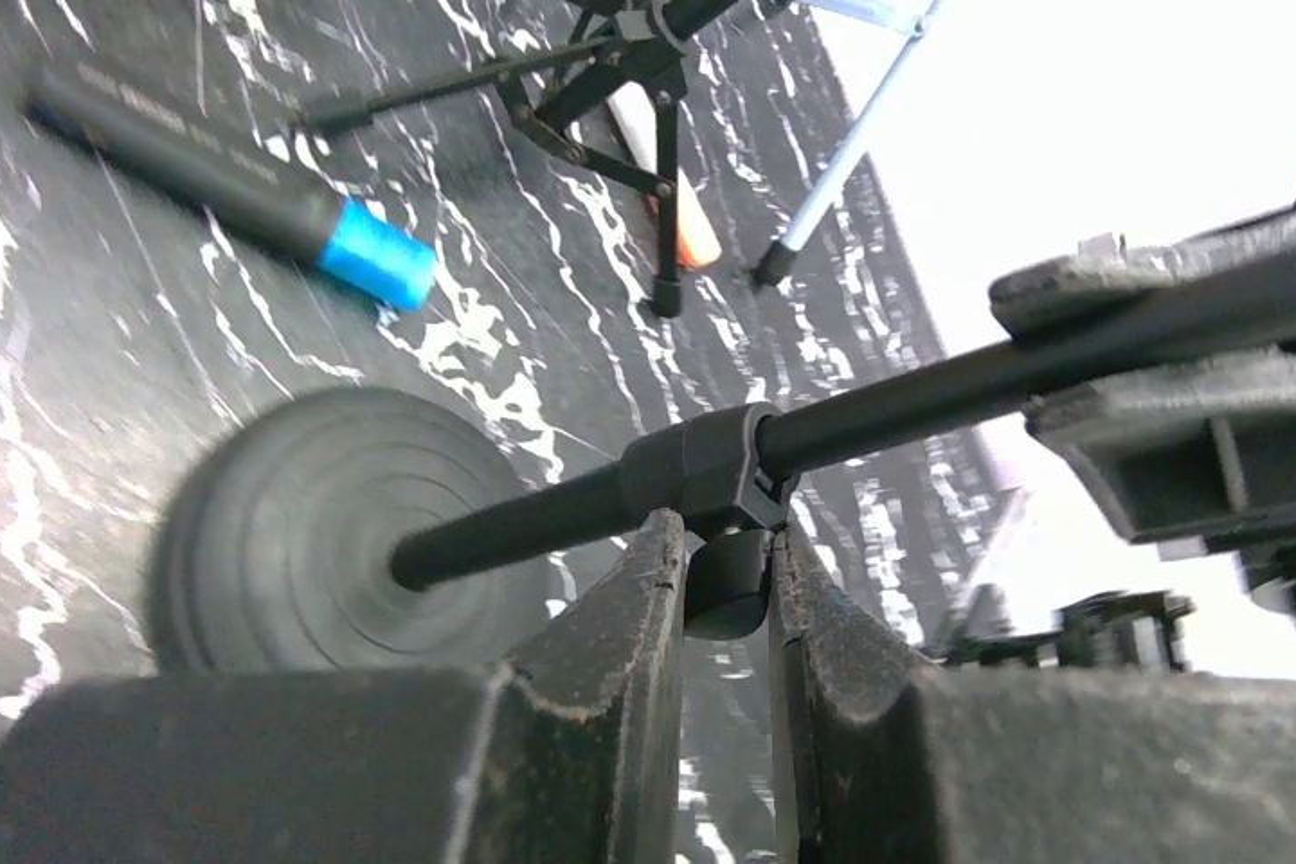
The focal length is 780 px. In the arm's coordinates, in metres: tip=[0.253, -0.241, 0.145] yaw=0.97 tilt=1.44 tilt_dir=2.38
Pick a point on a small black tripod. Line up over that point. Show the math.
Small black tripod: at (627, 44)
Spot straight below the gripper: (725, 532)
Gap right in the image ≈ 0.007 m (as if seen from straight overhead; perspective puts the point's pixel left of the landing spot)
Gap up in the image ≈ 0.199 m
Image right, in the arm's axes = (cos(yaw), sin(yaw)) = (cos(0.97), sin(0.97)) = (0.565, 0.825)
Image up, in the arm's axes = (-sin(yaw), cos(yaw)) = (-0.825, 0.565)
Move = gap right × image right + gap up × image up = 0.007 × (0.565, 0.825) + 0.199 × (-0.825, 0.565) = (-0.160, 0.118) m
Target = tip + move = (0.253, -0.241) + (-0.160, 0.118) = (0.093, -0.123) m
Distance to move = √((-0.160)² + 0.118²) = 0.199 m
Lined up to begin with (within 0.02 m)? 0.199 ≥ 0.02, so no
